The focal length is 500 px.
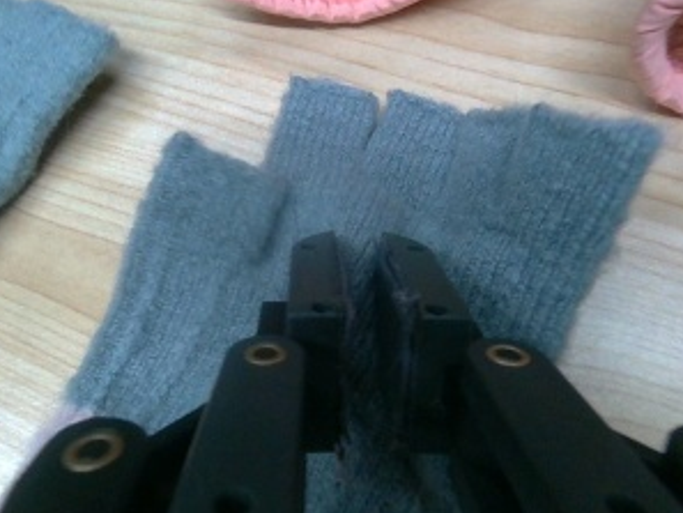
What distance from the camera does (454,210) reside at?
0.104 meters

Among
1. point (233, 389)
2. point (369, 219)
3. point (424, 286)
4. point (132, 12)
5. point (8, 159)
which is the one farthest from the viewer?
point (132, 12)

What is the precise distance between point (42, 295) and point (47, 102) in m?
0.055

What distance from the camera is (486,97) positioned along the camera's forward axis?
14.0cm

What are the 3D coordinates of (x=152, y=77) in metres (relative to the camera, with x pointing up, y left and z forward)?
(0.057, 0.060, 0.155)

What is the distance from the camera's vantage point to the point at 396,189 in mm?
106

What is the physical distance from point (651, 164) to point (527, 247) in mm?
50

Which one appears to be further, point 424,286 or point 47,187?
point 47,187

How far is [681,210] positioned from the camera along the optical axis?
0.123m

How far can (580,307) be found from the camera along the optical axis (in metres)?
0.110

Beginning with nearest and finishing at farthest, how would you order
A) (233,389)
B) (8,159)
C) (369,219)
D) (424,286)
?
(233,389) → (424,286) → (369,219) → (8,159)

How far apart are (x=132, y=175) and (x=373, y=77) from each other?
0.076 metres

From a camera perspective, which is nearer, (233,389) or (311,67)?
(233,389)

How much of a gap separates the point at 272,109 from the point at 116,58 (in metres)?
0.060

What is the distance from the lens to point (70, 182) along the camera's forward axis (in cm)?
14.2

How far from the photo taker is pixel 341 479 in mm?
81

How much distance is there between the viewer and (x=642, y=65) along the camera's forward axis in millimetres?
116

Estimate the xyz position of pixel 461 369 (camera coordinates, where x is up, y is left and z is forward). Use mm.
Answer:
(-16, -17, 73)

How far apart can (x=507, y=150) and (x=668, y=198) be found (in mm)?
47

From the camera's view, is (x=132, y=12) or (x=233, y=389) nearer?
(x=233, y=389)

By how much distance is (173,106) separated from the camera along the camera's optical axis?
0.149m

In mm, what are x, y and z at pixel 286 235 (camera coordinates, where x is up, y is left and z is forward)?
(4, 11, 101)

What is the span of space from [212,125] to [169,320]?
71 millimetres
